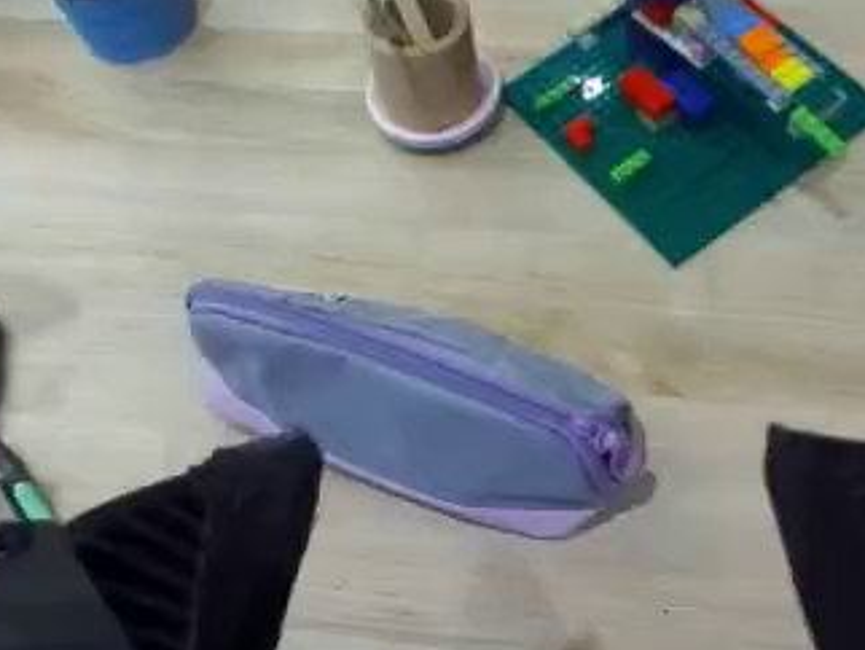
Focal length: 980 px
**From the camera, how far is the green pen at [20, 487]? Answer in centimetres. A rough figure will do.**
50cm.

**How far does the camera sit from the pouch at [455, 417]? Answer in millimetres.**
410mm.

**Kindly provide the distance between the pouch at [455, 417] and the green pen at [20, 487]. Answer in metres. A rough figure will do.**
0.25m.

